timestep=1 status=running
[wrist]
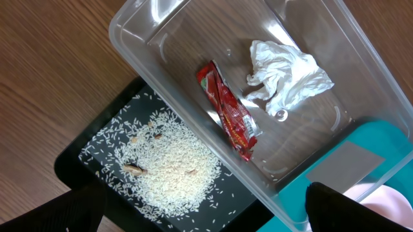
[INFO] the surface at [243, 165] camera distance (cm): 26.3
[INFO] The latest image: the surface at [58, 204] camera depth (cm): 6.7
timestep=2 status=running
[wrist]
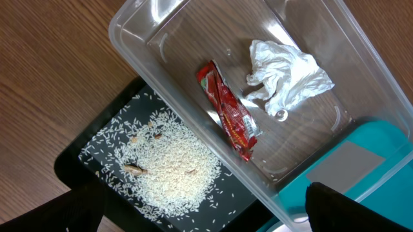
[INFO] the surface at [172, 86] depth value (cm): 28.2
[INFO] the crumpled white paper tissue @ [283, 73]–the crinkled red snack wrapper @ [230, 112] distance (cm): 8.5
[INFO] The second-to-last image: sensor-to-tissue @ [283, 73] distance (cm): 24.4
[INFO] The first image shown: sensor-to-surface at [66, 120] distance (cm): 29.5
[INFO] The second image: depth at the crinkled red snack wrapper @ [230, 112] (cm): 28.5
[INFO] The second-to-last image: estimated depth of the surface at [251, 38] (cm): 28.8
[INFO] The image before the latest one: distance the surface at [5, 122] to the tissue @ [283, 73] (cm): 38.1
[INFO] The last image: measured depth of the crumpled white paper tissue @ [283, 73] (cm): 24.4
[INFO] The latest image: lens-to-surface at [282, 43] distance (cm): 29.7
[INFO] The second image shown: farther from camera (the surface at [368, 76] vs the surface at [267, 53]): surface at [368, 76]
